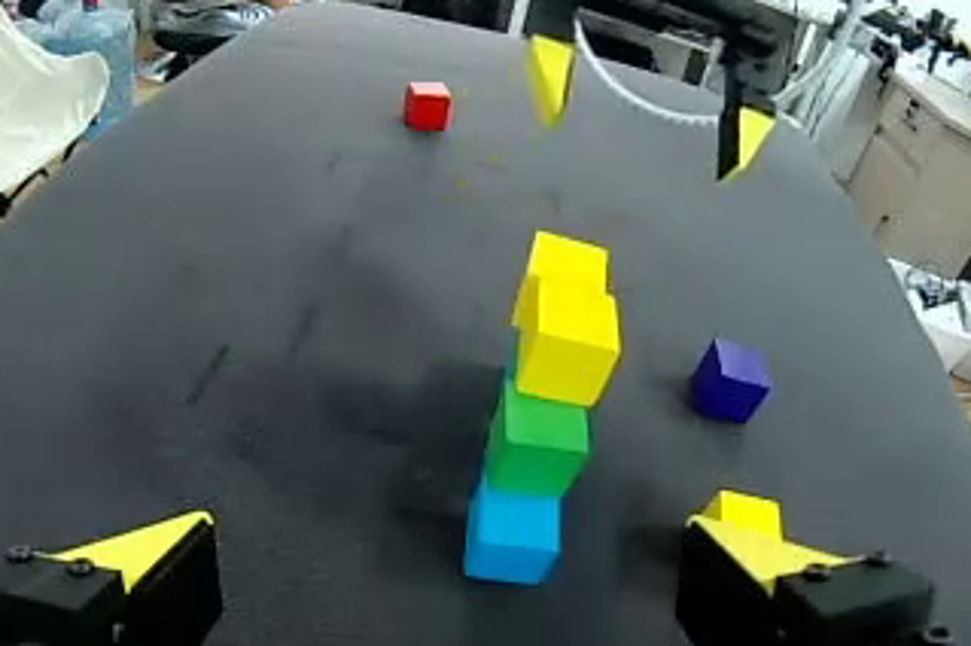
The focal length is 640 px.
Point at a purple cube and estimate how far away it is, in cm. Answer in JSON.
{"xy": [732, 376], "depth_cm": 30.5}
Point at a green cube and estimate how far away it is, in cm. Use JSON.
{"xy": [534, 458], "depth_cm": 21.8}
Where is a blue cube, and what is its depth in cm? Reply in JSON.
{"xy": [515, 528], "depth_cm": 22.0}
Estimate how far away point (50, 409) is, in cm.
25.0
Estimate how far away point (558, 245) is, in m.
0.256
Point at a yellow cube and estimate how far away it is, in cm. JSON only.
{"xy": [570, 345], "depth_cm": 21.7}
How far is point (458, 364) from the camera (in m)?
0.324
